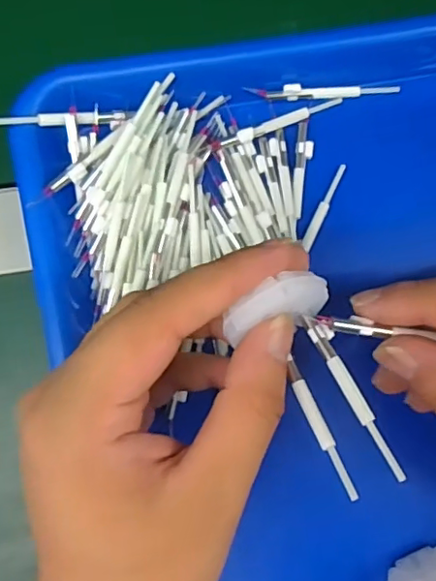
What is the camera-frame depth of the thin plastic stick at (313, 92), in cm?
27.9
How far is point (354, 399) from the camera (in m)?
0.189
